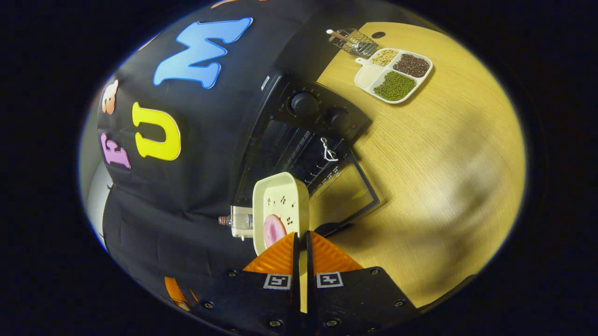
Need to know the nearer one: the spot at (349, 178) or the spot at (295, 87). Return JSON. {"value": "spot at (295, 87)"}
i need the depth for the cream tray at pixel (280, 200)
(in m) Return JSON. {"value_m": 0.196}
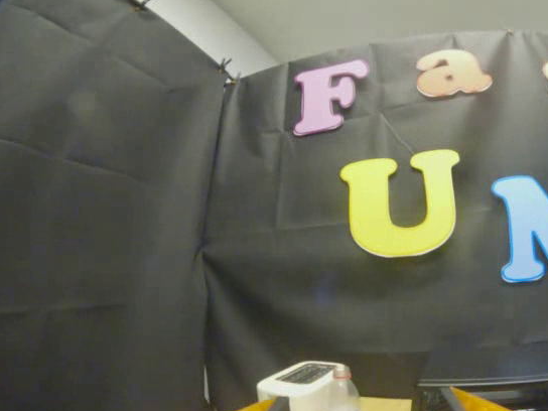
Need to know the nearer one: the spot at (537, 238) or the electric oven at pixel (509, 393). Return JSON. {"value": "electric oven at pixel (509, 393)"}
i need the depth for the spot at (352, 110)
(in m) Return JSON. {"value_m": 1.100}
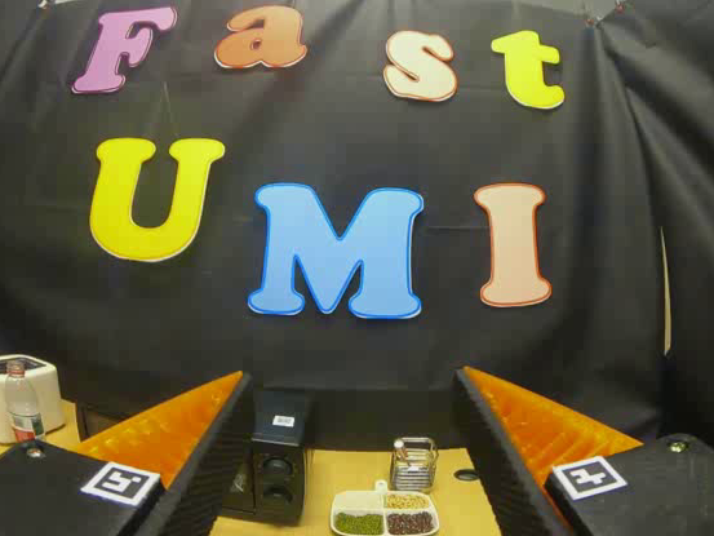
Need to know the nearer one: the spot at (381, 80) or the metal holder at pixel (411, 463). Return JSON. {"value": "metal holder at pixel (411, 463)"}
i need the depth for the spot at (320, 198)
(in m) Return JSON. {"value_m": 0.812}
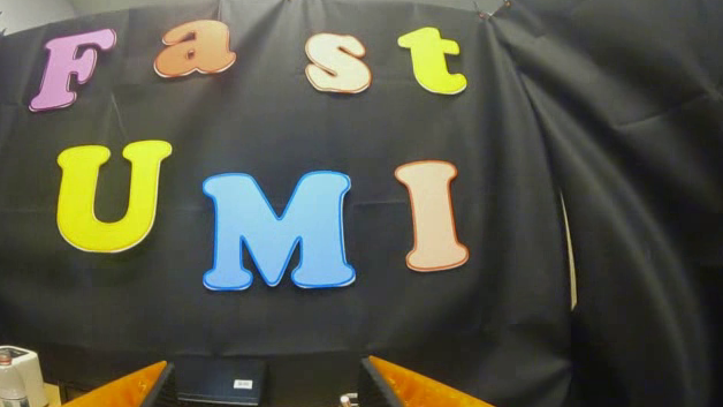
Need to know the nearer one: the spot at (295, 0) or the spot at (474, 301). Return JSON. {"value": "spot at (474, 301)"}
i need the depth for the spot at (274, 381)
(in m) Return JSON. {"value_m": 0.716}
